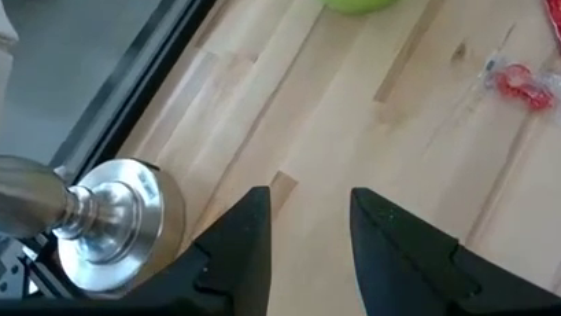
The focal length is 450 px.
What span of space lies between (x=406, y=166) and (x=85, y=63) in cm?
184.3

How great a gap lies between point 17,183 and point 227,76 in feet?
0.73

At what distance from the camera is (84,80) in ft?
6.09

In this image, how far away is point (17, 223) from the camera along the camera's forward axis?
12.71 inches

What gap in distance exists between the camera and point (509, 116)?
343mm

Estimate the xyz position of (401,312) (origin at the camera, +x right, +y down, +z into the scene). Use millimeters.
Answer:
(21, 26, 78)

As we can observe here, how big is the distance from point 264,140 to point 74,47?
1.85m

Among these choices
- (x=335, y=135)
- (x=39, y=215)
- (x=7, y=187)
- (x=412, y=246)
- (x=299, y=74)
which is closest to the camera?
(x=412, y=246)

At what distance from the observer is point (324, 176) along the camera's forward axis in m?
0.39

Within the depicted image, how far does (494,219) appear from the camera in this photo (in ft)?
1.07

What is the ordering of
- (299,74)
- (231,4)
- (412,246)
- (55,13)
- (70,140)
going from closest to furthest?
(412,246)
(299,74)
(231,4)
(70,140)
(55,13)

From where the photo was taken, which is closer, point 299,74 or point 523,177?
point 523,177

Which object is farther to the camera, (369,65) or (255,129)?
(255,129)

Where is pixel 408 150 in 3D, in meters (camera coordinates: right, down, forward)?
(0.104, -0.007, 0.366)

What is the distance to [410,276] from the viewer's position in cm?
7.3

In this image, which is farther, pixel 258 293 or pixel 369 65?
pixel 369 65

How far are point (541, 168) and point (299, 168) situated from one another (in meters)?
0.19

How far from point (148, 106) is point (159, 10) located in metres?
1.48

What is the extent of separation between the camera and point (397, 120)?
37.8cm

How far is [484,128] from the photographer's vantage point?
1.142 feet

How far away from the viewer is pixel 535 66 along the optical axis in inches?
13.67

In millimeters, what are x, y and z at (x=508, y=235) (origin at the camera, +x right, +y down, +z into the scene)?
(161, 54, 320)

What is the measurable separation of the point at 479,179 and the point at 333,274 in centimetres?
13.3
